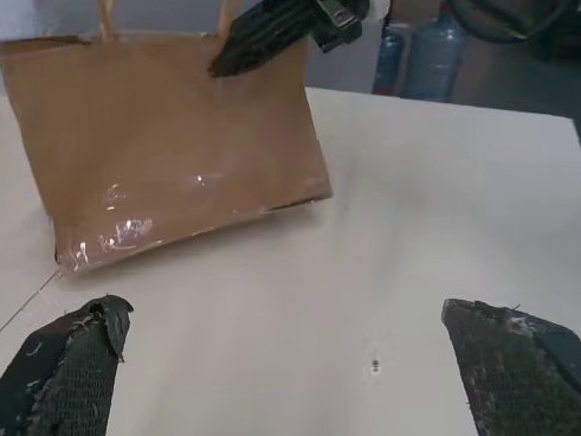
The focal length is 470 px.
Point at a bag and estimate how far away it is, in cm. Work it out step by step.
Pixel: (215, 142)
Endpoints: (30, 161), (303, 79)
Size in the image = sqrt((303 - 30)**2 + (161 - 79)**2) = 285 px
Real size ~ 20.0 cm
Distance from the camera = focal length * real size / size in the image = 470 * 20.0 / 285 = 33.0 cm
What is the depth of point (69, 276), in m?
0.33
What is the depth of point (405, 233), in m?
0.37
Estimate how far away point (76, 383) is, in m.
0.07
